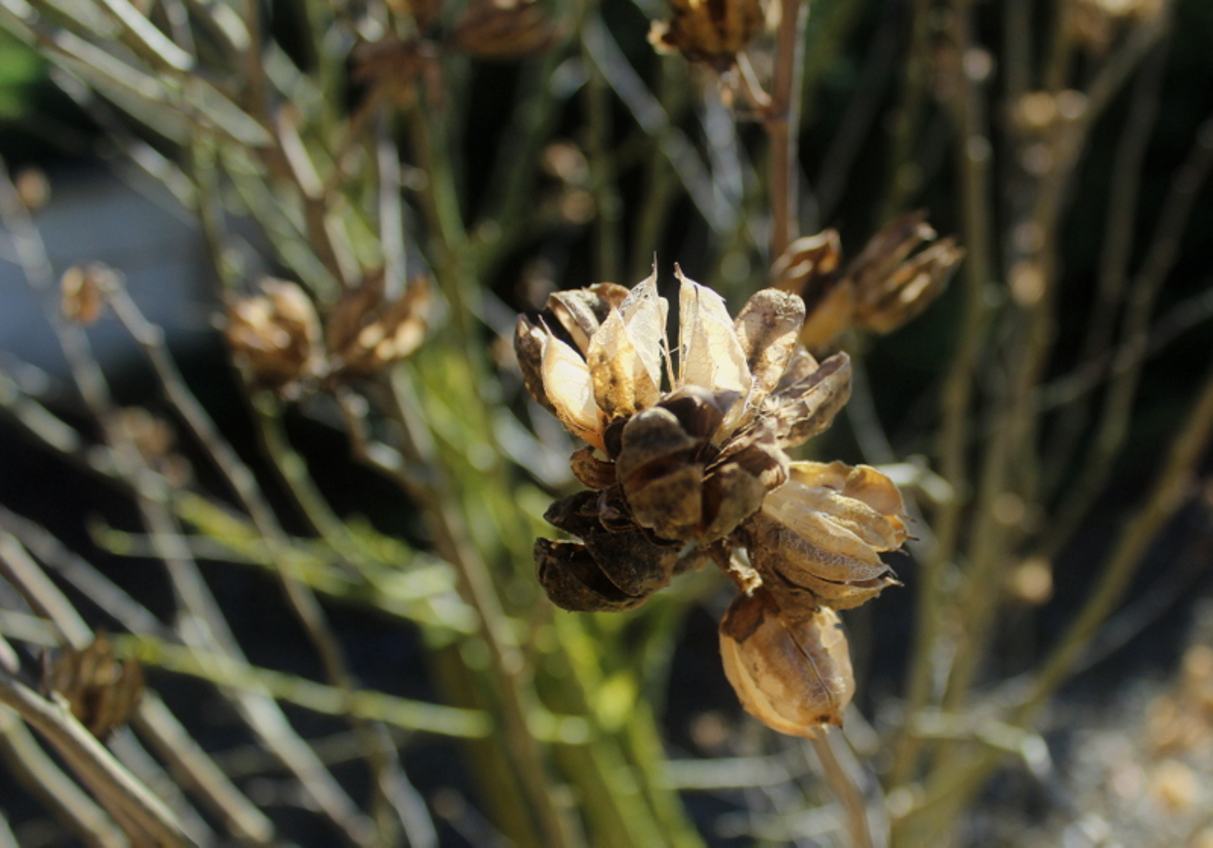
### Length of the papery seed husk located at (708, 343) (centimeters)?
1.7cm

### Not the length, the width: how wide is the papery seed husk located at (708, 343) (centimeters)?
0.6cm

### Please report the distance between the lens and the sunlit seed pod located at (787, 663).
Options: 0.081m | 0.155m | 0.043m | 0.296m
0.155m

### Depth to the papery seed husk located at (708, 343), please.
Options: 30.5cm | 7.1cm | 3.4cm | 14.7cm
14.7cm

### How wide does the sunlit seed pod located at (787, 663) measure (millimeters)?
13mm

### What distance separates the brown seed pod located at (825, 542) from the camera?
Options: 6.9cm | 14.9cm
14.9cm

